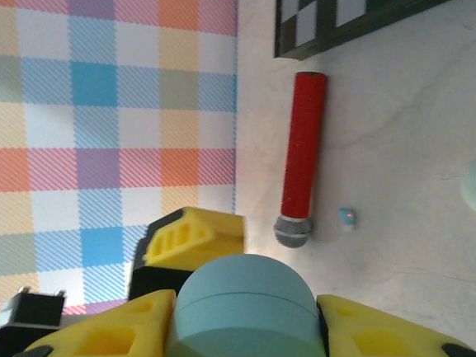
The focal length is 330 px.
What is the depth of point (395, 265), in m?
0.316
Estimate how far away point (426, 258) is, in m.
0.282
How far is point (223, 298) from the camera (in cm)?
7.3
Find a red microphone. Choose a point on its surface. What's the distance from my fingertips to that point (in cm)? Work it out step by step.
Where the fingertips would meet: at (246, 310), depth ≈ 9.3 cm
Red microphone: at (293, 224), depth ≈ 43.0 cm
Ahead = object depth − fingertip depth = 43.0 − 9.3 = 33.7 cm
Right of the fingertips ≈ 6.7 cm
Down from the fingertips ≈ 1.3 cm
Distance = √(ahead² + right² + down²) = √(33.7² + 6.7² + 1.3²) = 34.4 cm
